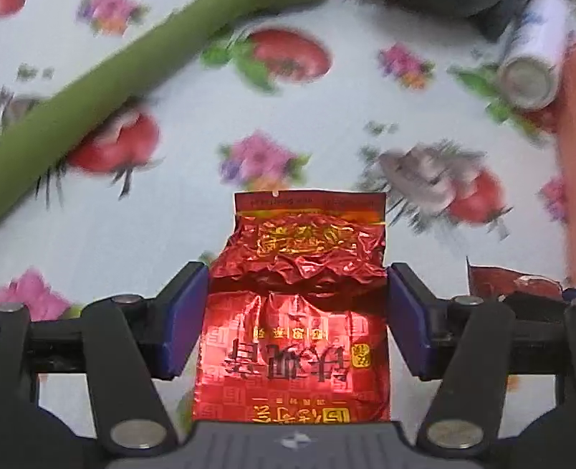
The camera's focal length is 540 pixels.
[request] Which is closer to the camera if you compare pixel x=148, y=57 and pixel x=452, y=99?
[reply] Pixel x=148, y=57.
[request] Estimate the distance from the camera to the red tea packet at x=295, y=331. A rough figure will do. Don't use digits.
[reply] Six inches.
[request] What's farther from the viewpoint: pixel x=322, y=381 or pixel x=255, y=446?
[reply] Pixel x=322, y=381.
